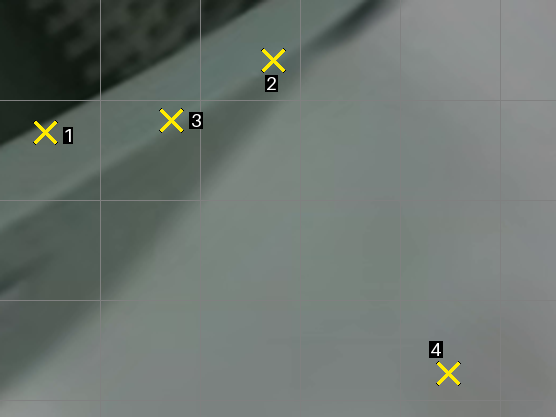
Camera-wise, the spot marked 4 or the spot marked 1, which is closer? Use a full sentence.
Between the spot marked 4 and the spot marked 1, the lens is nearest to the spot marked 1.
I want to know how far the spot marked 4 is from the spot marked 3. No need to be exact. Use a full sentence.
The direct distance between the spot marked 4 and the spot marked 3 works out to 264 millimeters.
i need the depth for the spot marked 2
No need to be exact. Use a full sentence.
In camera coordinates, the spot marked 2 has a depth of 217 millimeters.
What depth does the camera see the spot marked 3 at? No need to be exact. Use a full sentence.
The spot marked 3 is at a depth of 195 millimeters.
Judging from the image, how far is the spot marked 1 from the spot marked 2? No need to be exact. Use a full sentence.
The real-world distance between the spot marked 1 and the spot marked 2 is approximately 51 millimeters.
